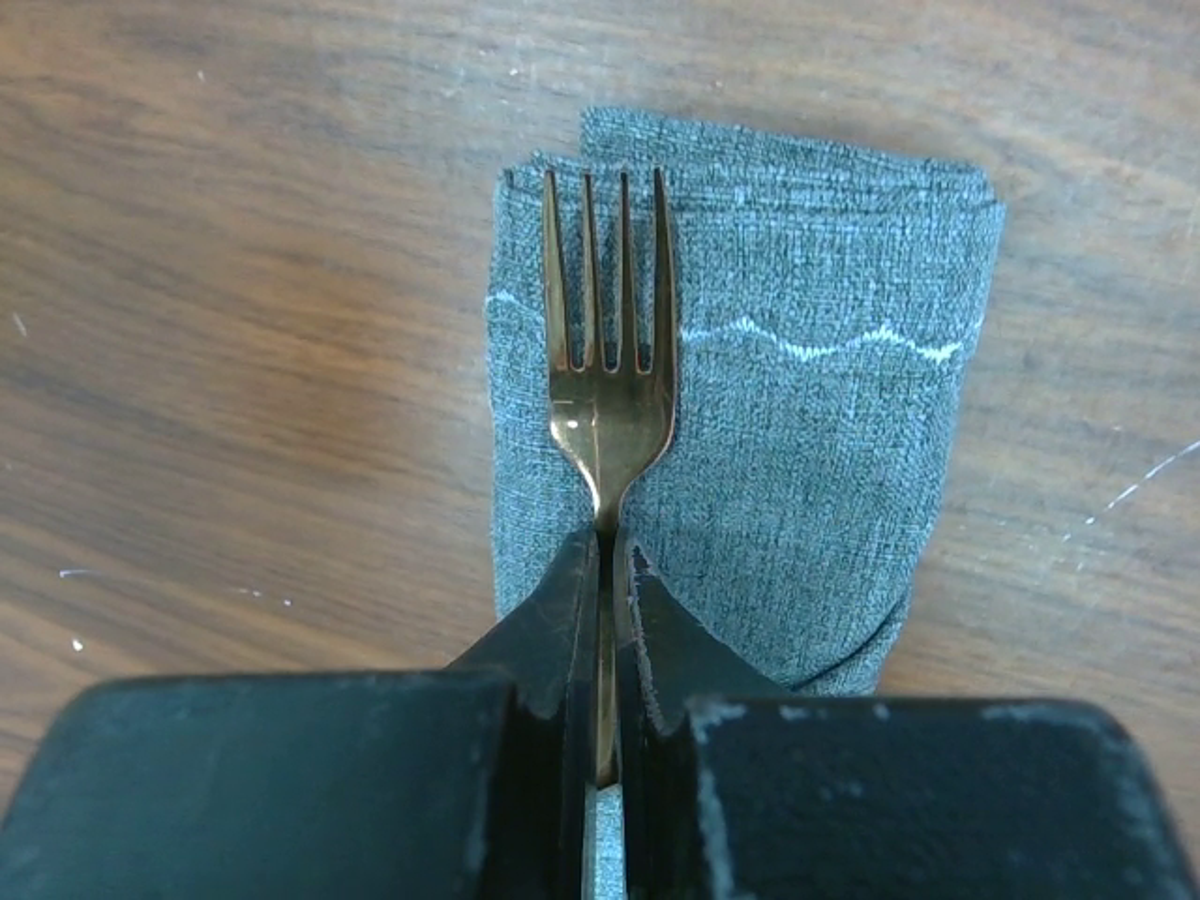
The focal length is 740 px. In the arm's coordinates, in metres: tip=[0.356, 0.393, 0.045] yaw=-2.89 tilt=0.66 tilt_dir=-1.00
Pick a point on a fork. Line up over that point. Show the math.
Fork: pixel (610, 413)
Where the gripper would land: (637, 507)
Error right in the image ≈ 0.002 m
Error up in the image ≈ 0.029 m
Image right, in the arm's axes = (cos(yaw), sin(yaw)) = (cos(-2.89), sin(-2.89)) = (-0.969, -0.249)
Image up, in the arm's axes = (-sin(yaw), cos(yaw)) = (0.249, -0.969)
Move = error right * image right + error up * image up = 0.002 * (-0.969, -0.249) + 0.029 * (0.249, -0.969) = (0.005, -0.029) m
New position = tip + move = (0.356, 0.393) + (0.005, -0.029) = (0.361, 0.364) m
Length of the move = sqrt(0.005^2 + (-0.029)^2) = 0.029 m
Lined up to begin with (within 0.02 m)? 0.029 >= 0.02, so no
